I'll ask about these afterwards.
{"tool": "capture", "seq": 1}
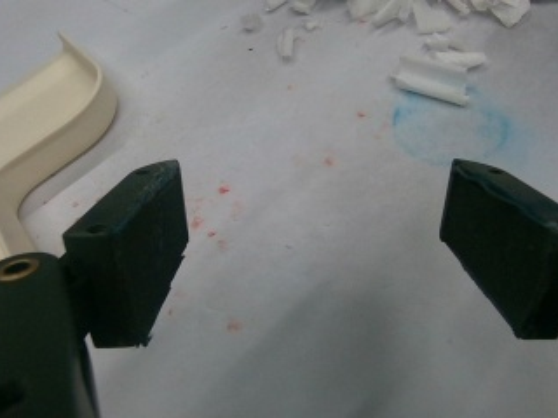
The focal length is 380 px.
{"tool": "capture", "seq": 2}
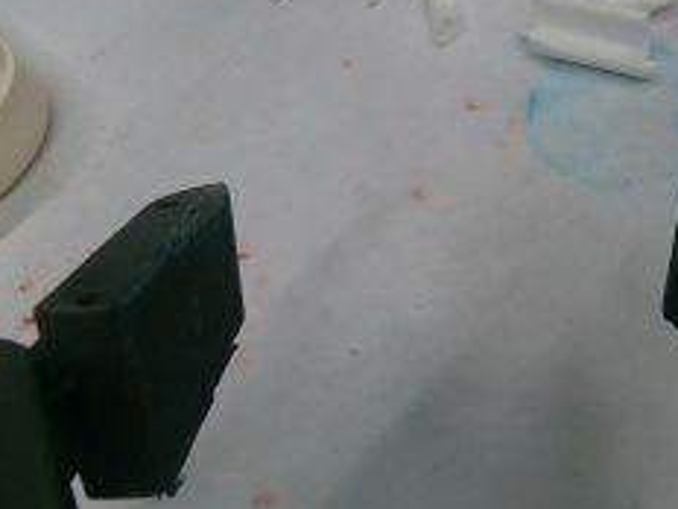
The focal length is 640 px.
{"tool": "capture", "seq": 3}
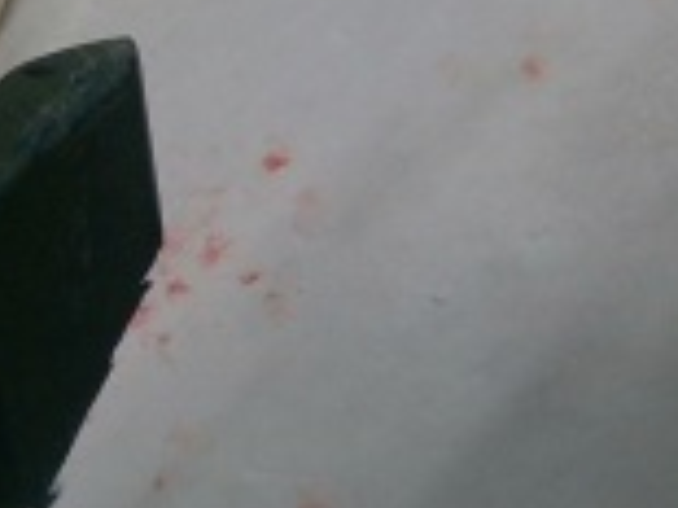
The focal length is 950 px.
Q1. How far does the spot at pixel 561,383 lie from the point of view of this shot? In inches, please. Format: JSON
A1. {"answer_in": 5.0}

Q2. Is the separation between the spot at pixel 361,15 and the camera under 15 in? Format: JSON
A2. {"answer": true}

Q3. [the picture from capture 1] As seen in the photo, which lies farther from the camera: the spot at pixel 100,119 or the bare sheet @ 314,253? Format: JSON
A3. {"answer": "spot at pixel 100,119"}

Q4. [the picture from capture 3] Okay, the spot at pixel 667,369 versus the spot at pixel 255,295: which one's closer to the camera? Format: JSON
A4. {"answer": "spot at pixel 667,369"}

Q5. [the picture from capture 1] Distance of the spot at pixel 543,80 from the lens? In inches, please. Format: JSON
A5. {"answer_in": 6.1}

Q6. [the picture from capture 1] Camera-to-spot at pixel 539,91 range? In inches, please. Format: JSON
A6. {"answer_in": 6.0}

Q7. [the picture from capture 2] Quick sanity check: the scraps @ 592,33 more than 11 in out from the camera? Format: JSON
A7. {"answer": false}

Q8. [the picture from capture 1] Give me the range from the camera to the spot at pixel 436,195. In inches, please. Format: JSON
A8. {"answer_in": 5.4}

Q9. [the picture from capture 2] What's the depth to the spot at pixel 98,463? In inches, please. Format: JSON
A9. {"answer_in": 3.2}

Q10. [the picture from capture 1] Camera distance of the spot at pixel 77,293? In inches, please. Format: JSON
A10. {"answer_in": 2.9}

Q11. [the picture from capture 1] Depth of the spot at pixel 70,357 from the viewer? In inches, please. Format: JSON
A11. {"answer_in": 2.1}

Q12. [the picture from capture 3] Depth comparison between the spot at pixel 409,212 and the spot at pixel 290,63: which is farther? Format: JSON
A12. {"answer": "spot at pixel 290,63"}

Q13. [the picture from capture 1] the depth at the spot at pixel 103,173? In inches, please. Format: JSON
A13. {"answer_in": 7.2}

